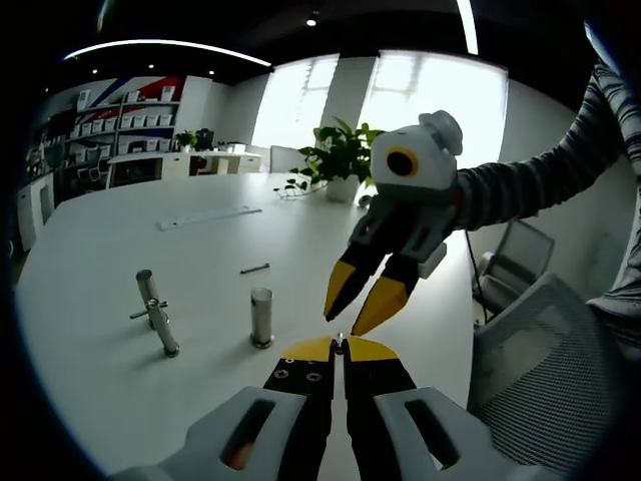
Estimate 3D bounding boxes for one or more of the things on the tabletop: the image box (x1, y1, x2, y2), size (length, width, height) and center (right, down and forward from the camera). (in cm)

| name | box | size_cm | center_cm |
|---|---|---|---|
| silver metal cylinder | [250, 288, 274, 349] | [2.1, 1.4, 6.5] | [-5.6, 7.6, 18.5] |

